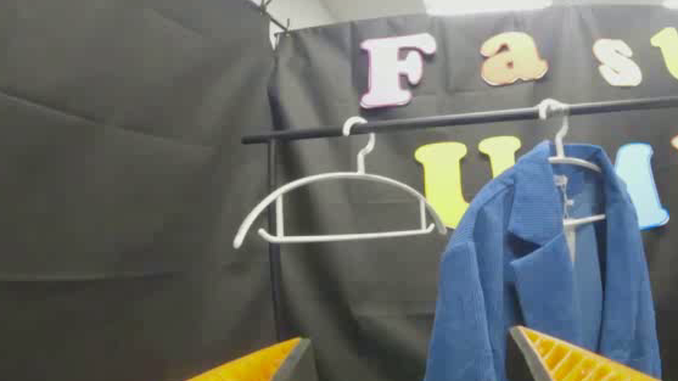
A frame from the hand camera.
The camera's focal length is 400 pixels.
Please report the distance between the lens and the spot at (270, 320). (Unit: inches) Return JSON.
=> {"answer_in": 49.4}
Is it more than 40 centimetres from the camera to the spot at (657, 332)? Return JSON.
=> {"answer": true}
